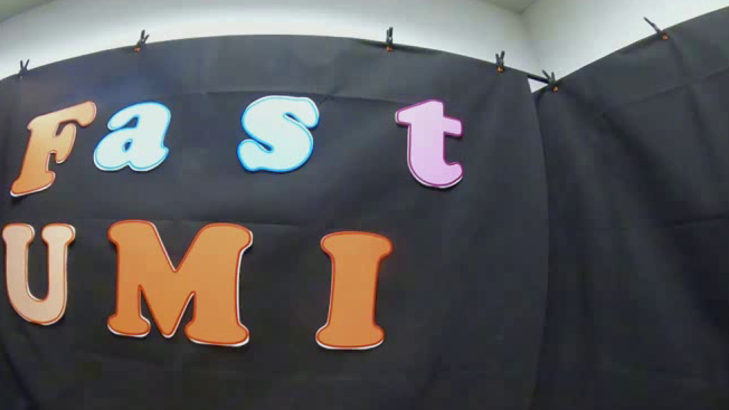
Q1. what is distance of point (407, 161) to the camera
A1. 91.6 cm

Q2. Which is the closer of the two, point (475, 385) or point (633, 379)?
A2. point (633, 379)

Q3. Give an estimate of the distance between point (475, 385) and point (566, 65).
A3. 173.3 cm

Q4. From where this photo was taken, how far away is point (566, 65)?
A4. 150.9 cm

Q5. Say the depth of point (624, 297).
A5. 65.2 cm

Q6. the depth at point (635, 255)?
A6. 66.5 cm

